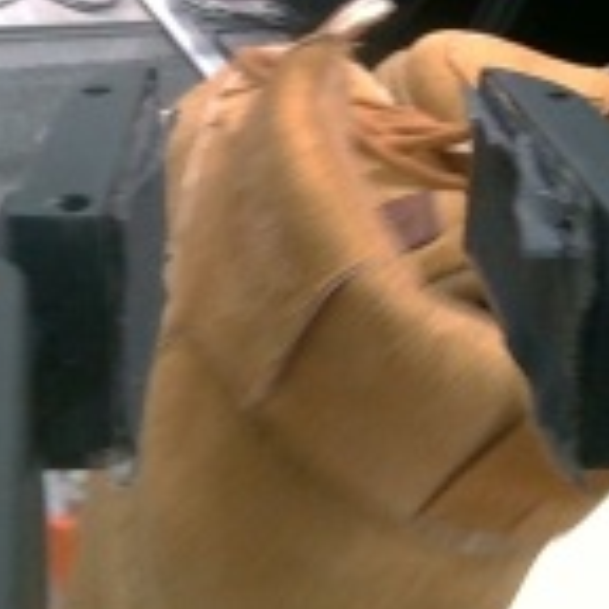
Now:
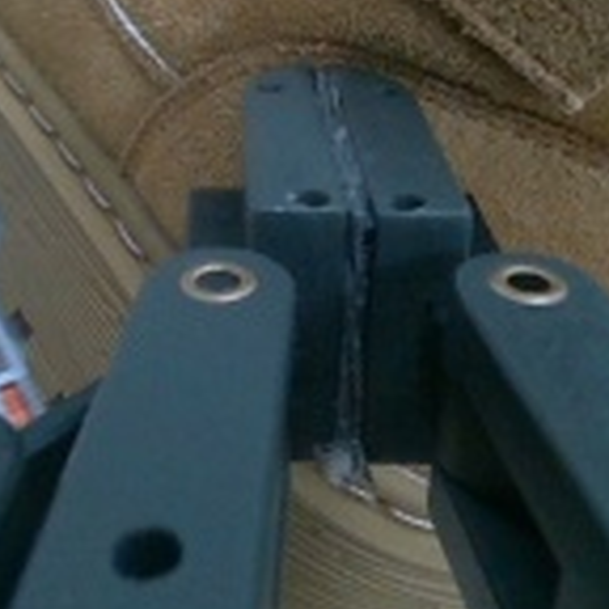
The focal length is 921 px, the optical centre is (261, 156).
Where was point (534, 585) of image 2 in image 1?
on the gripper
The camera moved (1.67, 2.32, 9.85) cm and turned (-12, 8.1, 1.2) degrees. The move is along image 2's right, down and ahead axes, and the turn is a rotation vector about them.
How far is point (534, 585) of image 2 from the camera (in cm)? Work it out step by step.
Same point in image 1: it moves with the camera, so can't triangulate
Depth: about 7.1 cm
